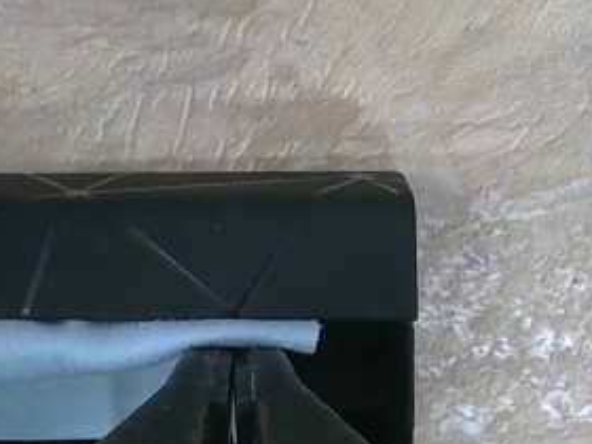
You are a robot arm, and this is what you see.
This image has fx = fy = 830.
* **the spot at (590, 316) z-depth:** 0.16 m
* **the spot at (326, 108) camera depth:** 0.15 m
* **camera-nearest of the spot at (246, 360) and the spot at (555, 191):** the spot at (246, 360)
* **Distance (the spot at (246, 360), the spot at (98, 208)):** 0.03 m
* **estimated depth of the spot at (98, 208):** 0.13 m
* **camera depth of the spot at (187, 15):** 0.15 m
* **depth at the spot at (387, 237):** 0.13 m
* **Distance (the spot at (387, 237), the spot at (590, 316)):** 0.05 m
